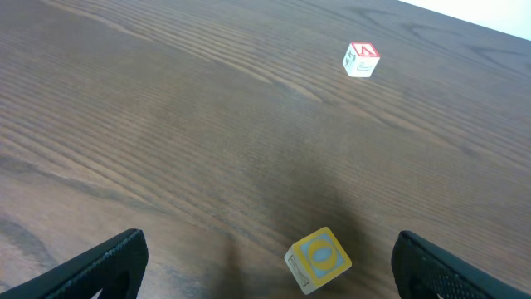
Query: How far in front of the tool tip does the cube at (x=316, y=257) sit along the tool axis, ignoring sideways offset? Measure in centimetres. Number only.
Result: 5.2
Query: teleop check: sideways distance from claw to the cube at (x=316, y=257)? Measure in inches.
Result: 1.3 right
